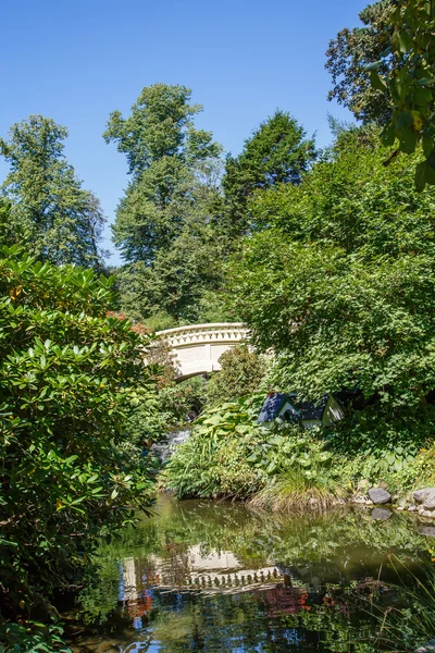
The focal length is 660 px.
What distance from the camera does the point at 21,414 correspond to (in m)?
4.83

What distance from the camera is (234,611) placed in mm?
6148

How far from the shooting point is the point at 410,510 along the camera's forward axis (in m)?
10.3

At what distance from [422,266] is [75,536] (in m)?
7.53

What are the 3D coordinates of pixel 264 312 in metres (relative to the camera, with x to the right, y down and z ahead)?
(0.87, -0.25, 12.02)

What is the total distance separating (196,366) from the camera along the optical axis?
27.3 metres

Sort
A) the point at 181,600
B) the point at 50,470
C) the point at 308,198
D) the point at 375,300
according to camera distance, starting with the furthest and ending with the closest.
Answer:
the point at 308,198 > the point at 375,300 > the point at 181,600 > the point at 50,470

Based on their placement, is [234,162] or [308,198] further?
[234,162]

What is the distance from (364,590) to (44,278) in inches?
167

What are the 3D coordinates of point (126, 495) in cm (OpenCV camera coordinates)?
(-76, 141, 546)

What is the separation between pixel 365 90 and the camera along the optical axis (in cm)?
2339

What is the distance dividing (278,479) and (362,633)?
6972 mm

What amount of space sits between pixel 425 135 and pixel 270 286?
31.8 feet

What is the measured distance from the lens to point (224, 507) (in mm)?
12852

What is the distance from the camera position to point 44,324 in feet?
16.3

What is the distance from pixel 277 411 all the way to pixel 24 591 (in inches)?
372

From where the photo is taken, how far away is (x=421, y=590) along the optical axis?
20.5 feet

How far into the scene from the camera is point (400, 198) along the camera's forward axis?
38.1ft

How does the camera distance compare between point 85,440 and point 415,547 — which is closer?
point 85,440

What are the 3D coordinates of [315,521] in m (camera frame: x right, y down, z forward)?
(1.55, 3.08, 10.33)

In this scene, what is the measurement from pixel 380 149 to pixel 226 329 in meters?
16.0

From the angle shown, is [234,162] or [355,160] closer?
[355,160]

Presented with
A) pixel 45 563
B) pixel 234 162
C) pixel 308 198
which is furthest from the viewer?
pixel 234 162
